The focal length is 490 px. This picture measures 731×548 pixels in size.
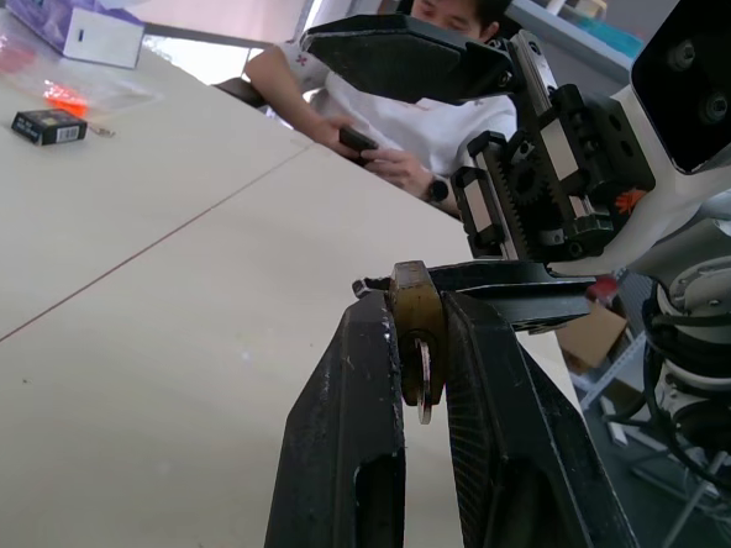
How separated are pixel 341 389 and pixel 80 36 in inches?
25.15

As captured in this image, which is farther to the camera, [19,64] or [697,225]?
[19,64]

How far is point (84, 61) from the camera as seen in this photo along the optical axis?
21.98 inches

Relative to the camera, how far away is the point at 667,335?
259 millimetres

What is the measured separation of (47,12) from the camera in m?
0.53

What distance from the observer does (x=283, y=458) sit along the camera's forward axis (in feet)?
0.21

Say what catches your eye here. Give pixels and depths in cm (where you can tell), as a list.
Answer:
- seated person [406,110]
- padlock [416,326]: 9.3 cm

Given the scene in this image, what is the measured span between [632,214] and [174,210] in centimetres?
34.0

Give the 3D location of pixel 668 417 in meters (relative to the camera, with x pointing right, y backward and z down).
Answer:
(0.183, -0.288, 0.087)

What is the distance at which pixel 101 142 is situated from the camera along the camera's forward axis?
428 millimetres

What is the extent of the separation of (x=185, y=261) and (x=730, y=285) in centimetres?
32.1

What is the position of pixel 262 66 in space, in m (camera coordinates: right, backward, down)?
(-0.218, -1.016, -0.441)

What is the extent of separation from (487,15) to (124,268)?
0.92 metres

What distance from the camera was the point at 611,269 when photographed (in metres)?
0.15

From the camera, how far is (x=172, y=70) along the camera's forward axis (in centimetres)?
69.8

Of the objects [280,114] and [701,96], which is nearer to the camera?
[701,96]

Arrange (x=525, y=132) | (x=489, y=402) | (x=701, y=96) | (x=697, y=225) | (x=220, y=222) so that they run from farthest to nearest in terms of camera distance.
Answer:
1. (x=220, y=222)
2. (x=697, y=225)
3. (x=525, y=132)
4. (x=701, y=96)
5. (x=489, y=402)

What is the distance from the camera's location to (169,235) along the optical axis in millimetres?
358
